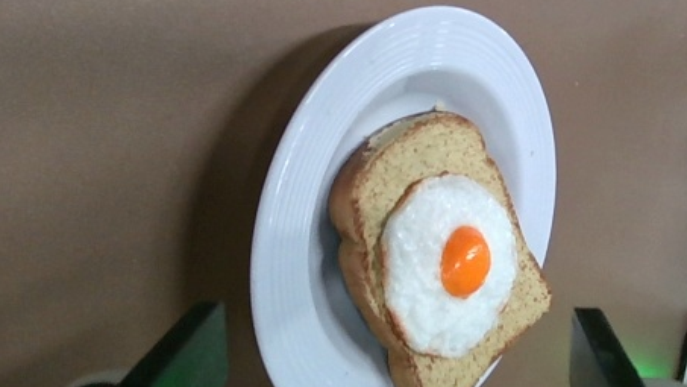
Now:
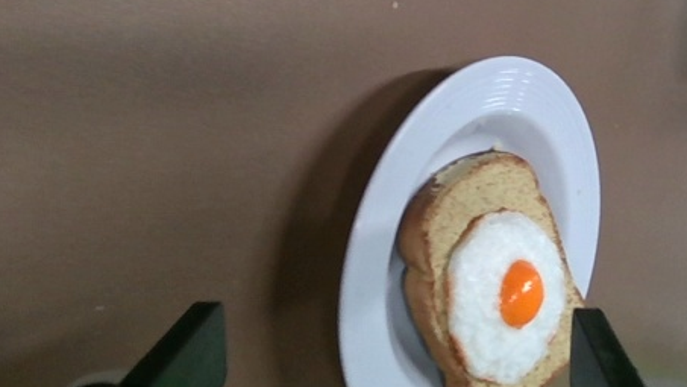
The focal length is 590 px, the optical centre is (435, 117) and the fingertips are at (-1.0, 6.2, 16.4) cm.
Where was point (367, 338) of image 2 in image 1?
[289, 314]
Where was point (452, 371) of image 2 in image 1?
[392, 346]
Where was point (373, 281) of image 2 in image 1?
[292, 253]
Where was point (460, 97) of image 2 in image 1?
[387, 52]
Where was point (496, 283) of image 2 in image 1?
[437, 251]
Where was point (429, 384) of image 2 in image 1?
[369, 361]
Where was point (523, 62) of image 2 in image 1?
[460, 13]
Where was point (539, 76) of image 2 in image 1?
[479, 28]
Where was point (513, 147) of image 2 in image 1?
[455, 107]
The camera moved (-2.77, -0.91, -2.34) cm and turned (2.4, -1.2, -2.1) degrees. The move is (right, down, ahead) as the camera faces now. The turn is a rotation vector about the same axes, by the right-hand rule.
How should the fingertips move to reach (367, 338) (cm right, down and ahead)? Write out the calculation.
Match in image 1: (289, 314)
Lens distortion: small
Corrected for the turn = (289, 314) rotated by (-2.4, 1.2, 2.1) degrees = (292, 335)
Shift in x = 292 − 367 = -75 px
Pixels from centre = 292 − 435 = -143 px
Depth = (focal length × move right − pixels from centre × move ahead) ÷ shift = (590 × (-2.77) − (-143) × (-2.34)) ÷ (-75) = (-1634.3 − 334.62) ÷ (-75) = -1968.92 ÷ (-75) = 26.3 cm
Right of the camera = (x − centre x) × depth ÷ focal length = (367 − 435) × 26.3 ÷ 590 = -3.0 cm
Down from the camera = (y − centre y) × depth ÷ focal length = (338 − 117) × 26.3 ÷ 590 = 9.9 cm
Offset = (right, down, depth) − fingertips = (-3.0, 9.9, 26.3) − (-1.0, 6.2, 16.4) = (-2.0, 3.7, 9.9) cm
Is that point where the fingertips would close? no
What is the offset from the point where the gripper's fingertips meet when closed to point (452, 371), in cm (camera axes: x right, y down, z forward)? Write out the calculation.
Match in image 1: (392, 346)
Lens distortion: small
Corrected for the turn = (392, 346) rotated by (-2.4, 1.2, 2.1) degrees = (395, 373)
Shift in x = 395 − 452 = -57 px
Pixels from centre = 395 − 435 = -40 px
Depth = (focal length × move right − pixels from centre × move ahead) ÷ shift = (590 × (-2.77) − (-40) × (-2.34)) ÷ (-57) = (-1634.3 − 93.6) ÷ (-57) = -1727.9 ÷ (-57) = 30.3 cm
Right of the camera = (x − centre x) × depth ÷ focal length = (452 − 435) × 30.3 ÷ 590 = 0.9 cm
Down from the camera = (y − centre y) × depth ÷ focal length = (371 − 117) × 30.3 ÷ 590 = 13.0 cm
Offset = (right, down, depth) − fingertips = (0.9, 13.0, 30.3) − (-1.0, 6.2, 16.4) = (1.9, 6.8, 13.9) cm
Is that point where the fingertips would close? no
